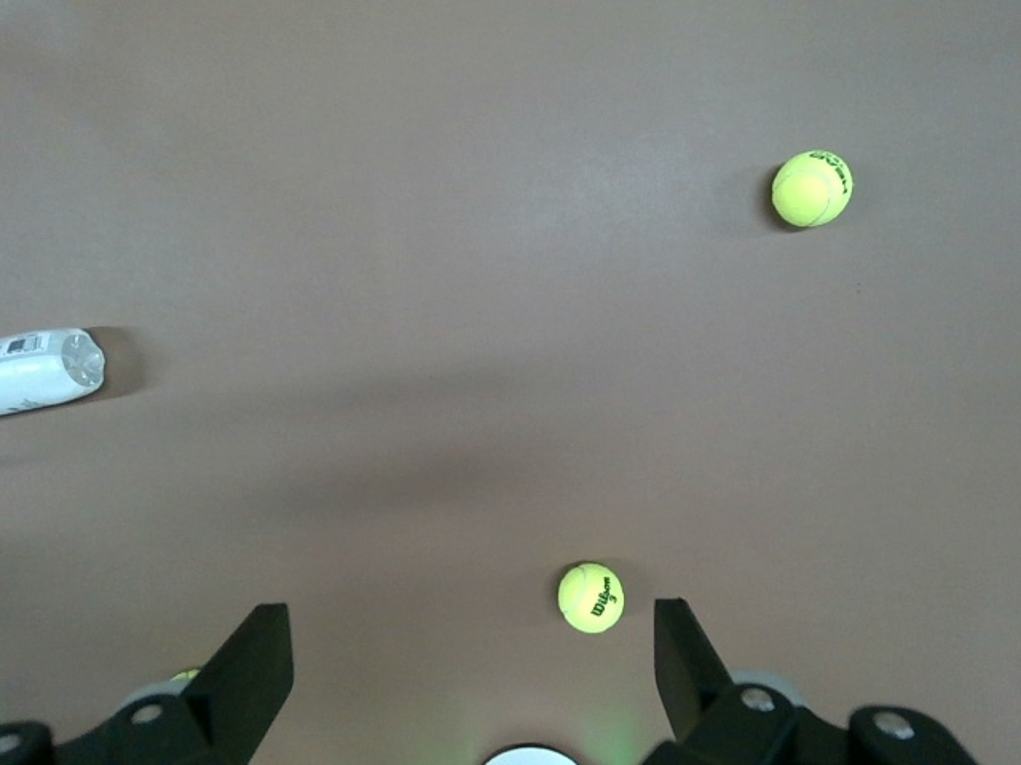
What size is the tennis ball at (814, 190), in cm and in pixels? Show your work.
Real size: about 6.6 cm
Edges: (786, 162), (837, 214)
Apparent size = sqrt((837 - 786)^2 + (214 - 162)^2) = 73 px
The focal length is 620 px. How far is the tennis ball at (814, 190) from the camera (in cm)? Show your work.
Depth = focal length * real size / apparent size = 620 * 6.6 / 73 = 56.1 cm
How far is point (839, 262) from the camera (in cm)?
61.0
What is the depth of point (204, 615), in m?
0.70
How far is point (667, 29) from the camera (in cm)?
57.3
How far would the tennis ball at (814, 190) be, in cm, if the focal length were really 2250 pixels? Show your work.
Depth = focal length * real size / apparent size = 2250 * 6.6 / 73 = 203.4 cm
